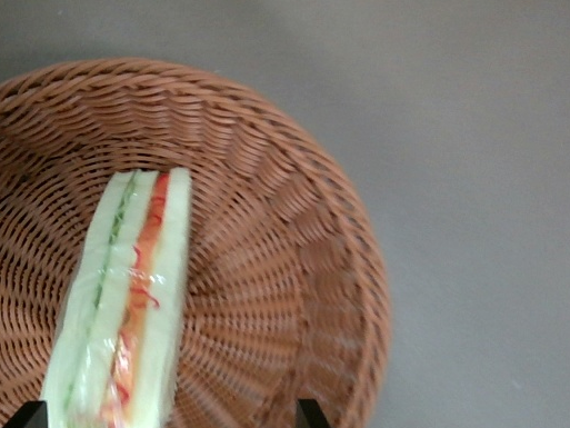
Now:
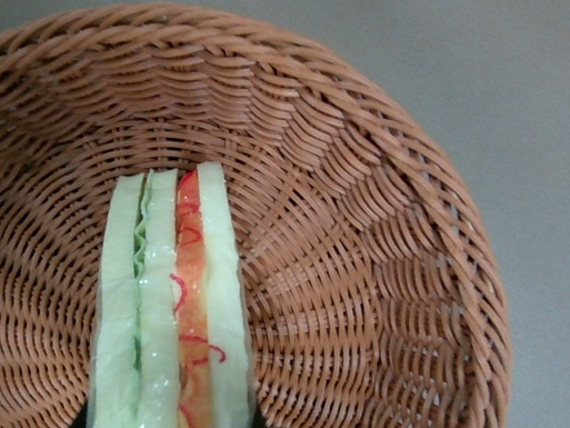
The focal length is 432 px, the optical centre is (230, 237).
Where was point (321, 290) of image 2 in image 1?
[259, 267]
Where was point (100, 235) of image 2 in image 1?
[86, 228]
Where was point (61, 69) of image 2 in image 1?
[58, 104]
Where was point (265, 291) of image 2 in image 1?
[215, 269]
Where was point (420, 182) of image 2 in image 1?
[322, 184]
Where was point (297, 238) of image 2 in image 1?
[239, 228]
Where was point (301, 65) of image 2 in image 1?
[235, 102]
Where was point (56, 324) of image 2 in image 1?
[50, 302]
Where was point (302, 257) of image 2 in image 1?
[244, 242]
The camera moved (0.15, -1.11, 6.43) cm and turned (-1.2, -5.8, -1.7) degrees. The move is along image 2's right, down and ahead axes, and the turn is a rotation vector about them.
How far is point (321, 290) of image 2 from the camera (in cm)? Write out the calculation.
Same point in image 1: (259, 267)
Lens distortion: small
Without the rotation = (259, 267) rotated by (1.2, 5.8, 1.7) degrees = (303, 260)
Disparity in y = 260 - 290 = -30 px
Pixels from centre = 260 - 237 = 23 px
Depth = (focal length * move down - pixels from centre * move ahead) / disparity = (432 * (-1.11) - 23 * 6.43) / (-30) = (-479.52 - 147.89) / (-30) = -627.41 / (-30) = 20.9 cm
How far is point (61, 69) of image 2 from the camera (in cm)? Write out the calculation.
Same point in image 1: (58, 104)
Lens distortion: small
Without the rotation = (58, 104) rotated by (1.2, 5.8, 1.7) degrees = (110, 94)
Disparity in x = 110 - 61 = 49 px
Pixels from centre = 110 - 230 = -120 px
Depth = (focal length * move right - pixels from centre * move ahead) / disparity = (432 * 0.15 - (-120) * 6.43) / 49 = (64.8 - (-771.6)) / 49 = 836.4 / 49 = 17.1 cm
